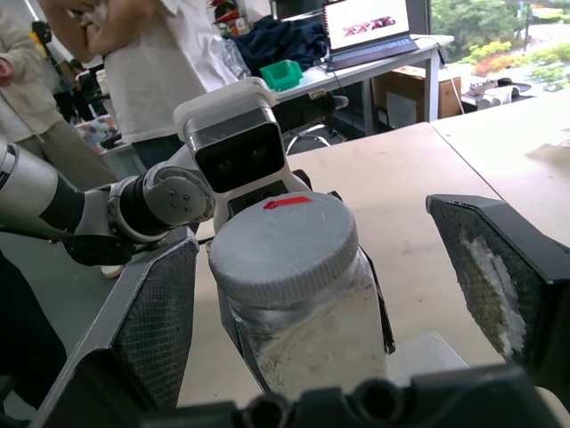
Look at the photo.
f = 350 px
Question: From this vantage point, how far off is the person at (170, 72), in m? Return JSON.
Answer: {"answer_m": 0.962}

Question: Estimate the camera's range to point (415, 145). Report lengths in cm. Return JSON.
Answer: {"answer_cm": 57.2}

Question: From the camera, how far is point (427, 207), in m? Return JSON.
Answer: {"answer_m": 0.103}

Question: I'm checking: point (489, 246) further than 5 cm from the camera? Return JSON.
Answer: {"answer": true}

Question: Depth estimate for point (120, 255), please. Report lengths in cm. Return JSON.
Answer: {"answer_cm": 33.4}

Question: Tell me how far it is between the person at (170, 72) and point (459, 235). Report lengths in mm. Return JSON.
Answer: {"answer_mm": 1020}

